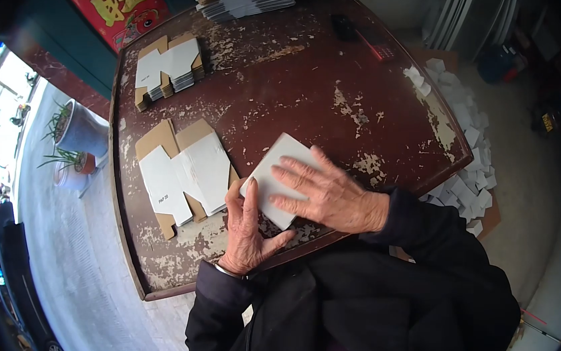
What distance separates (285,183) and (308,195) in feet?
0.121

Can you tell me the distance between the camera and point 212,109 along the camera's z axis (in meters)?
0.430

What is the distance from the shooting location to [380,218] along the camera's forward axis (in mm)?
242

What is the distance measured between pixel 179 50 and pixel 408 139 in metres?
0.617

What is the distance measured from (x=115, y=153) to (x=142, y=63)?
0.912ft

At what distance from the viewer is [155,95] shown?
43.5cm

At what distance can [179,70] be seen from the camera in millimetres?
414

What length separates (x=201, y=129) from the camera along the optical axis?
1.363 feet

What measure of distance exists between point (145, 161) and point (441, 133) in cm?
71.1

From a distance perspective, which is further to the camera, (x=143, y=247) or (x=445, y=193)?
(x=445, y=193)

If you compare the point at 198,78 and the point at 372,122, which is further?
the point at 198,78

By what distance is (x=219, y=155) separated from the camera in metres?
0.393

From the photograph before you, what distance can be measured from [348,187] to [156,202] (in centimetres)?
37.5

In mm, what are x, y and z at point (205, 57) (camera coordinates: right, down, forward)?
(-205, -323, 471)

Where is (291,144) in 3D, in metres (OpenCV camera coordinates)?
(0.016, -0.046, 0.304)

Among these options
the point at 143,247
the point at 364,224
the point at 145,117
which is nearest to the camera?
the point at 364,224

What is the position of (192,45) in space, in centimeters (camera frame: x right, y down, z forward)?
(-23.9, -34.8, 43.7)

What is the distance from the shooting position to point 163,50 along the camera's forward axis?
0.450 m

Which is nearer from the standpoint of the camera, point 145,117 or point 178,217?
point 178,217

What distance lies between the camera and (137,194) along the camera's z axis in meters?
0.396

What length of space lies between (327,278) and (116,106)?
0.698 meters

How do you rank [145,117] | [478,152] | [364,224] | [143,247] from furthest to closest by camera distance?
[478,152] > [145,117] > [143,247] > [364,224]

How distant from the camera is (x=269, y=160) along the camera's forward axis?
11.99 inches
